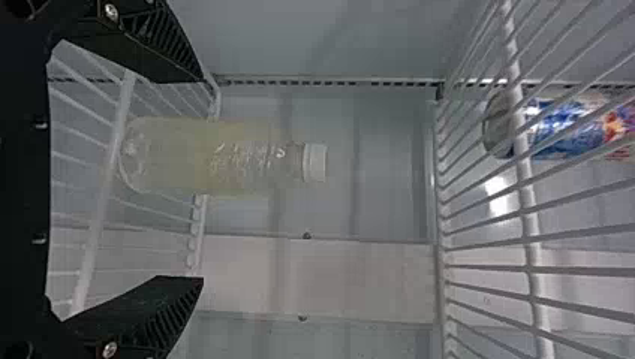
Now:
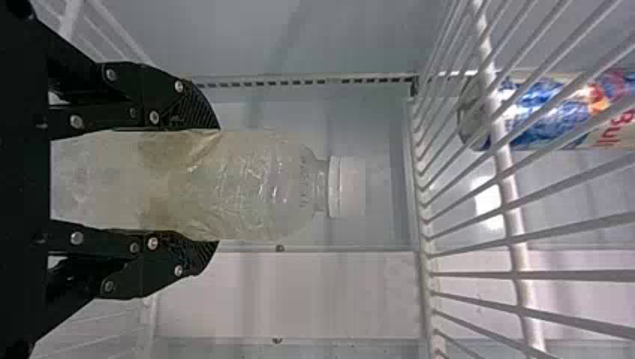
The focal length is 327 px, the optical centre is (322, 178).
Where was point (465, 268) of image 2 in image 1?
[477, 263]
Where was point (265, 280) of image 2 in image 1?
[293, 263]
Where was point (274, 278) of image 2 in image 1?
[302, 263]
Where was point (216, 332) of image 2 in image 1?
[247, 308]
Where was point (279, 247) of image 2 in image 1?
[306, 235]
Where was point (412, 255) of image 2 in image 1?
[430, 248]
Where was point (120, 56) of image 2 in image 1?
hidden
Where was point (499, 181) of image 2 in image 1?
[519, 188]
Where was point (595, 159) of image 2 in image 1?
[608, 168]
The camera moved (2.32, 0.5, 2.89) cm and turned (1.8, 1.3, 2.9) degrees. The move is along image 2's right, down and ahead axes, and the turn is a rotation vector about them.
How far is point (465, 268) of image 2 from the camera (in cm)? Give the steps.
In image 1: (477, 263)
Lens distortion: small
Corrected for the turn = (477, 263) rotated by (-1.8, -1.3, -2.9) degrees = (474, 265)
Disparity in x = 474 − 465 = 9 px, too small to triangulate
Estimated depth ≈ 32.7 cm
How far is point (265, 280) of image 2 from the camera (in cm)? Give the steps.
In image 1: (293, 263)
Lens distortion: small
Corrected for the turn = (293, 263) rotated by (-1.8, -1.3, -2.9) degrees = (290, 276)
Disparity in x = 290 − 265 = 25 px
Pixels from centre = 290 − 322 = -32 px
Depth = (focal length × move right − pixels from centre × move ahead) / disparity = (327 × 2.32 − (-32) × 2.89) / 25 = (758.64 − (-92.48)) / 25 = 851.12 / 25 = 34.0 cm
